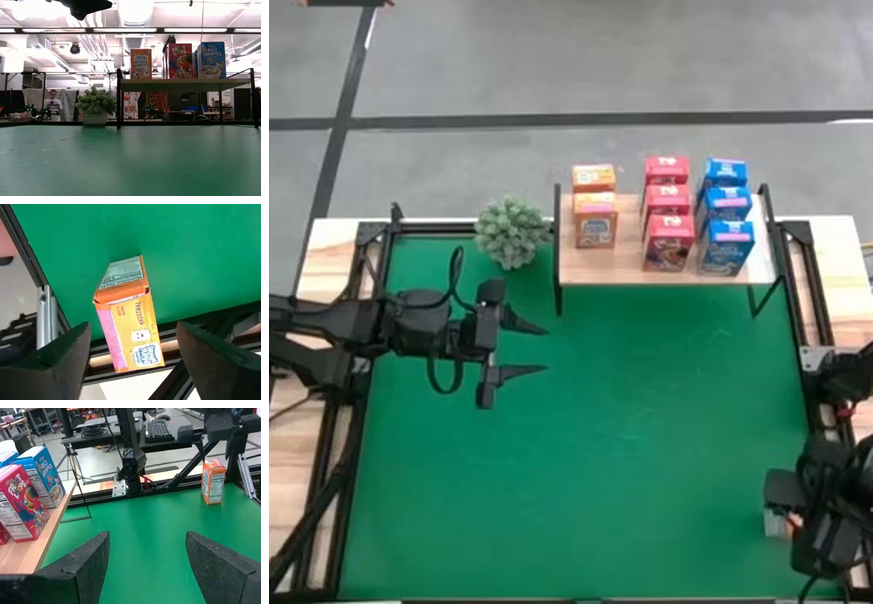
<question>Along the gripper's pointing direction, how far is the fingertip plane from the orange cereal box at column 128, row 326?</question>
<answer>17 mm or so.</answer>
<question>Exercise: find the lateral displacement from the fingertips to the orange cereal box at column 128, row 326.</question>
<answer>That's 6 mm left.</answer>
